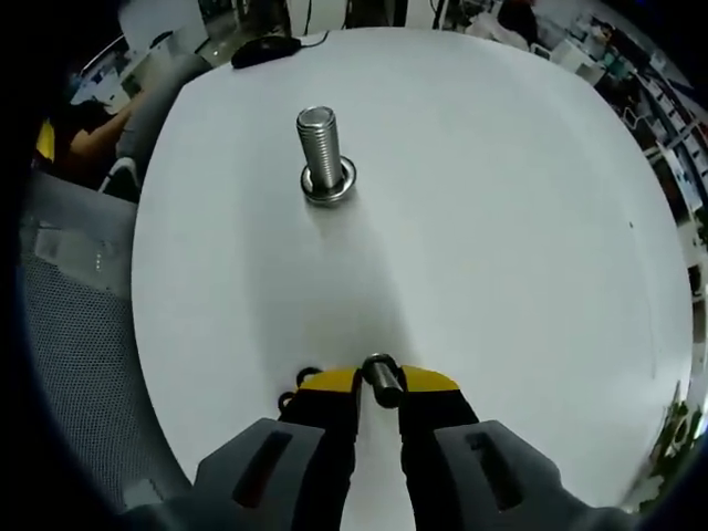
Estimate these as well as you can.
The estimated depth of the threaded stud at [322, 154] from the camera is 0.109 m.
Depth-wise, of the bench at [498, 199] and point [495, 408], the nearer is point [495, 408].
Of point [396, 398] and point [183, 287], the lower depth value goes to point [396, 398].
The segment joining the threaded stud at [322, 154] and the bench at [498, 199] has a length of 0.131 m.
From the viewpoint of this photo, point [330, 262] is 0.138 m away.
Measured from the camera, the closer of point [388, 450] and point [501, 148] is point [388, 450].
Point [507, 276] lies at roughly 0.140 m from the camera.
